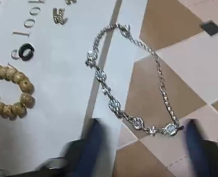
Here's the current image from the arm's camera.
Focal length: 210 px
**How far are pixel column 12, row 112 and pixel column 188, row 118 from each other?
A) 0.12 m B) 0.08 m C) 0.06 m**
A) 0.12 m

**depth from camera for pixel column 12, row 112
A) 0.05 m B) 0.14 m C) 0.03 m D) 0.08 m**
B) 0.14 m

**Camera distance of pixel column 62, row 68?
A) 0.07 m B) 0.10 m C) 0.14 m D) 0.04 m**
C) 0.14 m

**quick check: pixel column 107, row 14 or pixel column 180, row 128 closer to cam?
A) pixel column 107, row 14 B) pixel column 180, row 128**
B) pixel column 180, row 128

